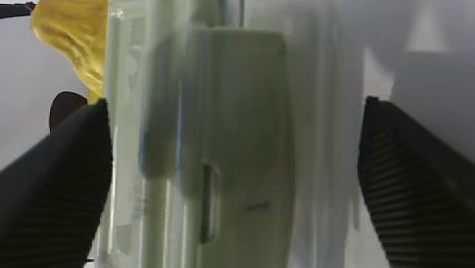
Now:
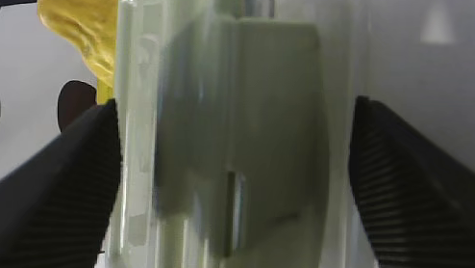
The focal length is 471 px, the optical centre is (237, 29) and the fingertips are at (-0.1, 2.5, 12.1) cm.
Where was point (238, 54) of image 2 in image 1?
[214, 58]
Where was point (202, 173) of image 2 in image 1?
[180, 166]
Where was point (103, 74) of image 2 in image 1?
[93, 84]
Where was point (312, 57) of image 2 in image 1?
[279, 61]
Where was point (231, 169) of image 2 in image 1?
[206, 162]
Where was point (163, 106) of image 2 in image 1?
[147, 109]
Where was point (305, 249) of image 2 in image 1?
[275, 236]
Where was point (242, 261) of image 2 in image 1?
[217, 246]
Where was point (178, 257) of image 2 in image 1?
[161, 242]
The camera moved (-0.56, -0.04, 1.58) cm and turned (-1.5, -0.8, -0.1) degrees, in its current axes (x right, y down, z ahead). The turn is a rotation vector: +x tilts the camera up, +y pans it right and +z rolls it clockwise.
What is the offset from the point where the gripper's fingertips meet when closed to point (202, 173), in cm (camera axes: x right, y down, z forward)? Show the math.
In image 1: (180, 166)
Lens distortion: small
Corrected for the turn = (180, 166) rotated by (1.5, 0.8, 0.1) degrees = (187, 152)
Disparity in y = 152 − 173 = -21 px
Pixels from centre = 152 − 29 = 123 px
Depth = (focal length × move down − pixels from centre × move ahead) / disparity = (471 × (-0.04) − 123 × 1.58) / (-21) = (-18.84 − 194.34) / (-21) = -213.18 / (-21) = 10.2 cm
Right of the camera = (x − centre x) × depth / focal length = (202 − 237) × 10.2 / 471 = -0.8 cm
Down from the camera = (y − centre y) × depth / focal length = (173 − 29) × 10.2 / 471 = 3.1 cm
From the fingertips = (right, down, depth) − fingertips = (-0.8, 3.1, 10.2) − (-0.1, 2.5, 12.1) = (-0.7, 0.6, -1.9) cm
Between the fingers? yes
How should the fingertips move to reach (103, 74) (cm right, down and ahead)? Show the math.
In image 1: (93, 84)
Lens distortion: small
Corrected for the turn = (93, 84) rotated by (1.5, 0.8, 0.1) degrees = (100, 71)
Disparity in x = 100 − 103 = -3 px, too small to triangulate
Estimated depth ≈ 27.7 cm
Right of the camera = (x − centre x) × depth / focal length = (103 − 237) × 27.7 / 471 = -7.9 cm
Down from the camera = (y − centre y) × depth / focal length = (74 − 29) × 27.7 / 471 = 2.6 cm
From the fingertips = (right, down, depth) − fingertips = (-7.9, 2.6, 27.7) − (-0.1, 2.5, 12.1) = (-7.8, 0.1, 15.6) cm
Between the fingers? no
